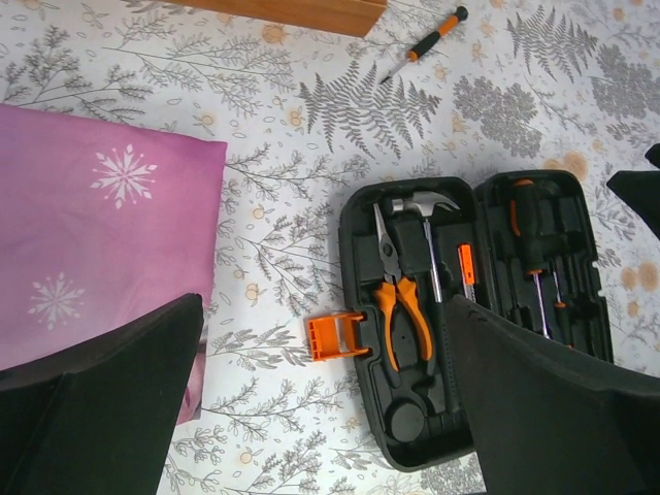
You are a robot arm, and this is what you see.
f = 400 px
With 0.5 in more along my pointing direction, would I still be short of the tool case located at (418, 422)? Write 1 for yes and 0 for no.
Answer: 1
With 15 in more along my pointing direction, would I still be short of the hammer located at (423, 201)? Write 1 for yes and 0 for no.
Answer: 0
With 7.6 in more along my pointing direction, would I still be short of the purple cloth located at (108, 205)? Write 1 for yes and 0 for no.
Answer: 0
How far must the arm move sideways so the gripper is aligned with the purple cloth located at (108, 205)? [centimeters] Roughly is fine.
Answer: left 15
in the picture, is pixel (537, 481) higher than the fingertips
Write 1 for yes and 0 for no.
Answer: 0
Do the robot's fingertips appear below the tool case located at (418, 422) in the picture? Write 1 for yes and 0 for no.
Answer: 0
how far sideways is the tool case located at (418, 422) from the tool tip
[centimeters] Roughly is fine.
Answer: right 8
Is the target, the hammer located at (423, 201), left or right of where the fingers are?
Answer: right
